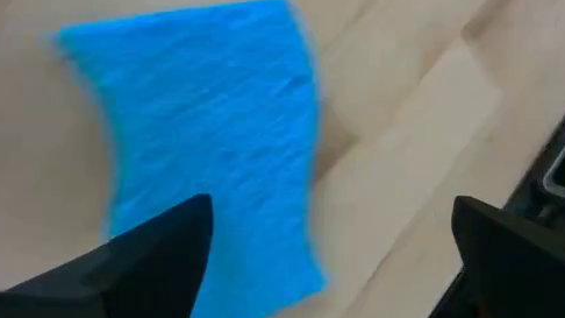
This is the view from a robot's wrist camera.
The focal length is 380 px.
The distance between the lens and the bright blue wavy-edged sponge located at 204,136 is 12 cm.
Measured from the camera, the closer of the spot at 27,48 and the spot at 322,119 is the spot at 27,48.
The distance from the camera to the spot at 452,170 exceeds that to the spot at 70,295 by 13 cm.
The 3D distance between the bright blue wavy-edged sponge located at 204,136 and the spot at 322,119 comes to 5 cm.
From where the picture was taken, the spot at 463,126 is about 18 cm away.
